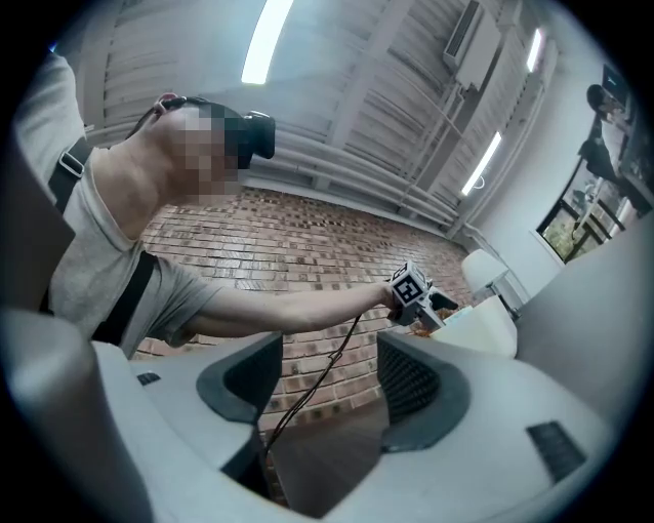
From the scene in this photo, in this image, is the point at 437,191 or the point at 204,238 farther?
the point at 437,191

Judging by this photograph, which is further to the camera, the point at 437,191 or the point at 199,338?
the point at 437,191

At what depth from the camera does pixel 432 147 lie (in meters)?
1.550

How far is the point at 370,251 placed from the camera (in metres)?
1.127

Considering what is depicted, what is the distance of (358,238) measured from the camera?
1.193 meters

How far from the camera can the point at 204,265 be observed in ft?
1.886

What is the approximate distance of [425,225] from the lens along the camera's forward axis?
2.440 metres

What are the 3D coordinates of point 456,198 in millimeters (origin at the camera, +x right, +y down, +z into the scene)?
(2589, -1252, 2419)

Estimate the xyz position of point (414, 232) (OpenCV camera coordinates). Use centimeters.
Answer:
(119.4, -39.6, 192.4)

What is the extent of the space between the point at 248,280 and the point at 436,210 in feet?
8.988

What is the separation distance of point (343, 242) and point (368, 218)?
65.6cm

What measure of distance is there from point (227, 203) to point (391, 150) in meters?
1.887

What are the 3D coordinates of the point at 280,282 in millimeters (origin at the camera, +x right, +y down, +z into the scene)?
(-208, 94, 671)

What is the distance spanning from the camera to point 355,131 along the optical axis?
53.40 inches

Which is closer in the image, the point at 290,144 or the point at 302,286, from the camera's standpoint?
the point at 302,286

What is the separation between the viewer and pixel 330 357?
51.6cm

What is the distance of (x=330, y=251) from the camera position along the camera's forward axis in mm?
949

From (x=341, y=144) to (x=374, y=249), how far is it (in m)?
1.155

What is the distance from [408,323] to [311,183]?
1.701m

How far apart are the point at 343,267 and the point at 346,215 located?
0.703 meters

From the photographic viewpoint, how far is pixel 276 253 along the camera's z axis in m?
0.778

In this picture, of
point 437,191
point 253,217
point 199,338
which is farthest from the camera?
point 437,191

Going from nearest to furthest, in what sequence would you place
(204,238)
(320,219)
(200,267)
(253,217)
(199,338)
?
(199,338) < (200,267) < (204,238) < (253,217) < (320,219)
